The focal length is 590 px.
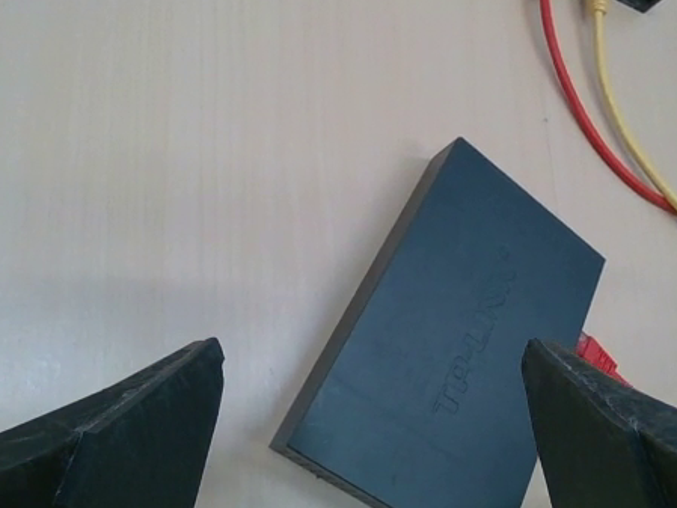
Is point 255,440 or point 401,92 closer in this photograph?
point 255,440

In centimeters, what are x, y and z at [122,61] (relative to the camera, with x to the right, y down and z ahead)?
(-8.4, -7.5, 24.3)

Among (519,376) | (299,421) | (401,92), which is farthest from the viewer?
(401,92)

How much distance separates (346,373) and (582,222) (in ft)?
0.584

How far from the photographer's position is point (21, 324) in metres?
0.202

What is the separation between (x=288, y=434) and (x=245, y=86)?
0.482 ft

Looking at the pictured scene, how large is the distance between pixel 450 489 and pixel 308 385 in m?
0.067

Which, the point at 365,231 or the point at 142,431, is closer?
the point at 142,431

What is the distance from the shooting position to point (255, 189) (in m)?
0.248

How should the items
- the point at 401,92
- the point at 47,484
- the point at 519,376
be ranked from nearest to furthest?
1. the point at 47,484
2. the point at 519,376
3. the point at 401,92

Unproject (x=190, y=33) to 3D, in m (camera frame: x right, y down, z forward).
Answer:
(-0.061, -0.092, 0.258)

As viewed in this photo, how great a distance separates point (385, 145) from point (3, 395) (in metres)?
0.181

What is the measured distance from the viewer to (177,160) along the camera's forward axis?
0.239 m

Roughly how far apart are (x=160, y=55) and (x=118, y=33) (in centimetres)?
1.7

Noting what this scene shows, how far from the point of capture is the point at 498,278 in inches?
10.02

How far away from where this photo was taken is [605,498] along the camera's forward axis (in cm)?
9.2

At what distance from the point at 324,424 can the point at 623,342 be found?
186 millimetres

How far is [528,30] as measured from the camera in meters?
0.344

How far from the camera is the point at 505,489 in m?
0.224

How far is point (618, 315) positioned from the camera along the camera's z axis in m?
0.307

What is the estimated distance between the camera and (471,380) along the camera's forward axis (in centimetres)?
23.4

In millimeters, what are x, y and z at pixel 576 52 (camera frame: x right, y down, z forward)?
(147, -125, 357)

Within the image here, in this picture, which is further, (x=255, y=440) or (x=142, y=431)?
(x=255, y=440)
